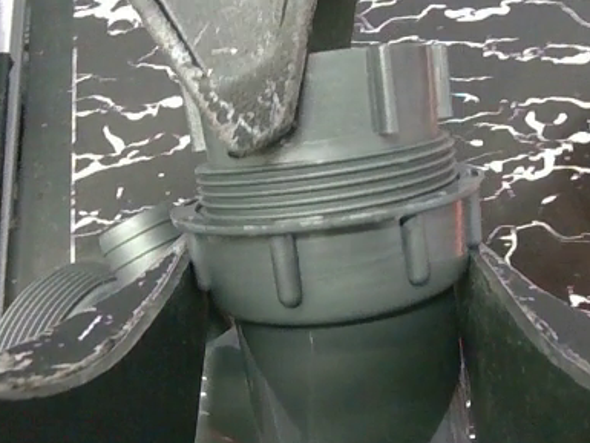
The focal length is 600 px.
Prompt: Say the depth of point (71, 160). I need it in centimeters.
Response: 38.2 cm

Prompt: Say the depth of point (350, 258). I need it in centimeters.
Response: 10.8 cm

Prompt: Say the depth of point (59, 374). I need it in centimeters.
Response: 7.4 cm

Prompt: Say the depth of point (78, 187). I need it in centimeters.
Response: 37.1 cm

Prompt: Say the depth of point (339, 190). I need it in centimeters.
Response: 10.7 cm

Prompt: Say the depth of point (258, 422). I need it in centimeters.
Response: 13.2 cm

